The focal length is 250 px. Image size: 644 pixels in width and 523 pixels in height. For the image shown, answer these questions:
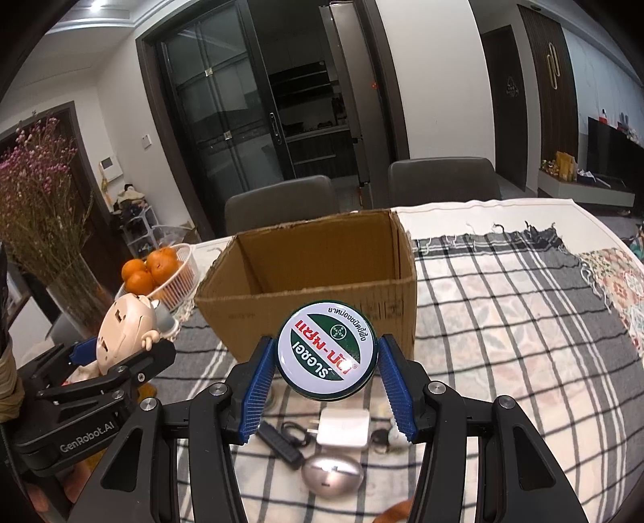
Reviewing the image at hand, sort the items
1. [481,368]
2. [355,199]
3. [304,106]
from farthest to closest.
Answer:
[304,106]
[355,199]
[481,368]

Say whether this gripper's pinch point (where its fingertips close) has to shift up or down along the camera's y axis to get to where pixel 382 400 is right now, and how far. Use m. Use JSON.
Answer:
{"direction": "down", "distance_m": 0.109}

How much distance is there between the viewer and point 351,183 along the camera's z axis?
3080 mm

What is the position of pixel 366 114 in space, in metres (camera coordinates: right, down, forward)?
(0.261, -1.037, 1.321)

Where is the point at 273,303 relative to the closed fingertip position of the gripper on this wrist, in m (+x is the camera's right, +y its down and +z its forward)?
(-0.050, -0.012, 0.095)

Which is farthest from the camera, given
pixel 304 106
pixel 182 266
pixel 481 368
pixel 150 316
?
pixel 304 106

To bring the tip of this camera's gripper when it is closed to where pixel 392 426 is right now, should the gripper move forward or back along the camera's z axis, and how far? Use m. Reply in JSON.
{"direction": "forward", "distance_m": 0.102}

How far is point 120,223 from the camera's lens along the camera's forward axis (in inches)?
52.62

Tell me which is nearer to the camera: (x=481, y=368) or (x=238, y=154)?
(x=481, y=368)

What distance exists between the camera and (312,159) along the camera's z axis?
311.6 centimetres

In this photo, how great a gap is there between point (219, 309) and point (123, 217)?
1816 mm

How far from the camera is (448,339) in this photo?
0.303 meters

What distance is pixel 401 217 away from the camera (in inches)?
23.71

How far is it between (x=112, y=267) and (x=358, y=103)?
2.082 meters

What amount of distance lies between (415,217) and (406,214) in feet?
0.098

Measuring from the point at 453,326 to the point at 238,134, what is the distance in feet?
5.295

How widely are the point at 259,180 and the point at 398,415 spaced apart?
5.593ft

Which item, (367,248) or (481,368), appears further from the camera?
(367,248)

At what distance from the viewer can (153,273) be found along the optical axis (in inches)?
18.00

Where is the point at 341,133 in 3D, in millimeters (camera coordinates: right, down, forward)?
(211, -1881, 2864)

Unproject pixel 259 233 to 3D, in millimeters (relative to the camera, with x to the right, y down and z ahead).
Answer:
(-96, -63, 345)

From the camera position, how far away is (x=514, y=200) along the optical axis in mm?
555

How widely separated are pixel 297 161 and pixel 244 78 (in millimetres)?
2089

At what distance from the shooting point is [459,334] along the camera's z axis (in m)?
0.302

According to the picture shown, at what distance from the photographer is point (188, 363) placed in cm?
36.5

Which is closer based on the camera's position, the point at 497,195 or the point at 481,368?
the point at 481,368

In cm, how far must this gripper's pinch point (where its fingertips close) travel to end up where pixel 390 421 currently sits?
18.0
